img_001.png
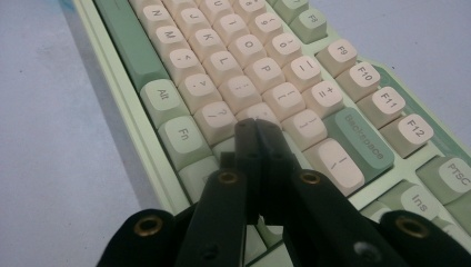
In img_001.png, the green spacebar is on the left.
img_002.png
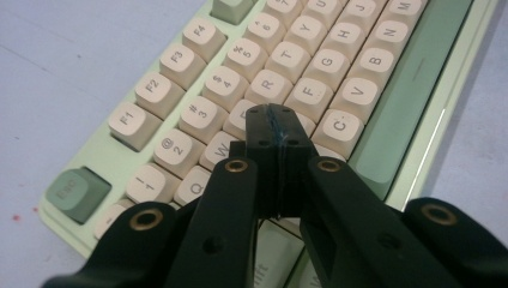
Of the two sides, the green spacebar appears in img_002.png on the right.
